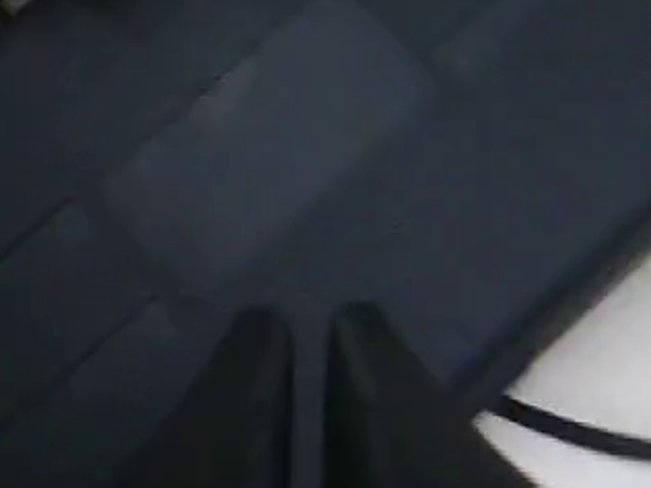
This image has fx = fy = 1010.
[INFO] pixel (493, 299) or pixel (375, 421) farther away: pixel (493, 299)
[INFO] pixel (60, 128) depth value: 28 cm
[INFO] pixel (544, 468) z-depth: 33 cm
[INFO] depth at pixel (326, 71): 28 cm
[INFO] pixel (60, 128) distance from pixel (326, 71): 8 cm
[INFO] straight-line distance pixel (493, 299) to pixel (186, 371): 8 cm
